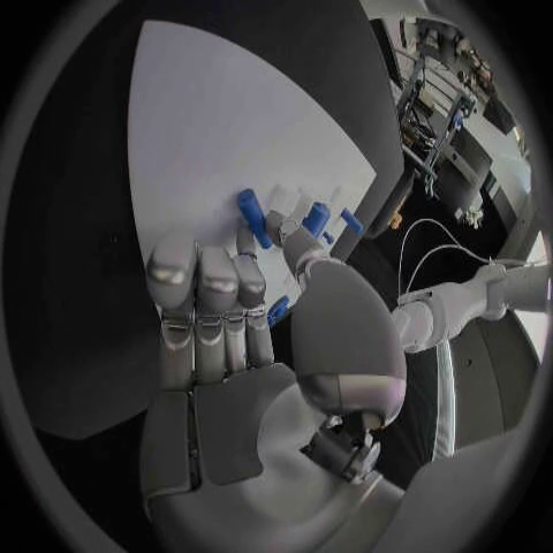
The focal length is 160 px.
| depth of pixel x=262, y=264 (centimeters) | 20.1 |
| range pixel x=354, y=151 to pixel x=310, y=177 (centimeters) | 8.6 |
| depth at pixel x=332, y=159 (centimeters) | 15.1 |
